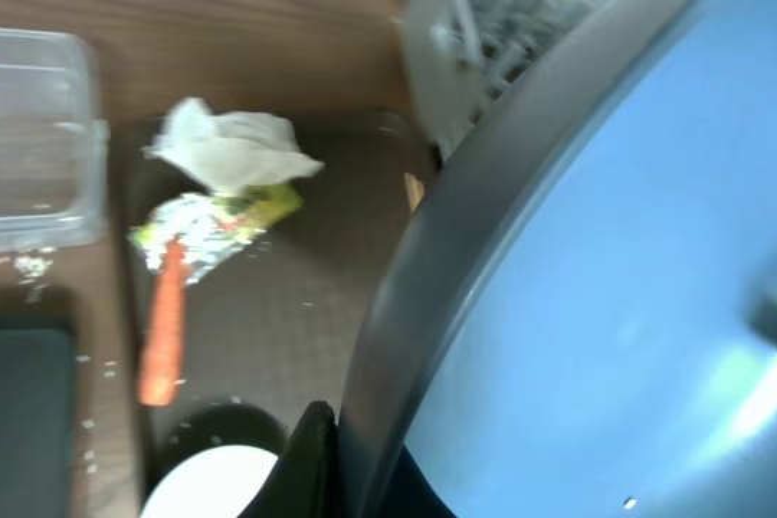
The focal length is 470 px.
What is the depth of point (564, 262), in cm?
10.4
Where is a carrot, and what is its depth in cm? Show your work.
Pixel: (160, 373)
Edge pixels: (155, 404), (178, 240)
Span in pixels = √((178 − 155)² + (404 − 240)²) = 166 px
Physical span ≈ 12.7 cm
Depth = focal length × physical span ÷ span in pixels = 470 × 12.7 ÷ 166 = 36.0 cm
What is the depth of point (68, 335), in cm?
35.3
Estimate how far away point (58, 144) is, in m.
0.380
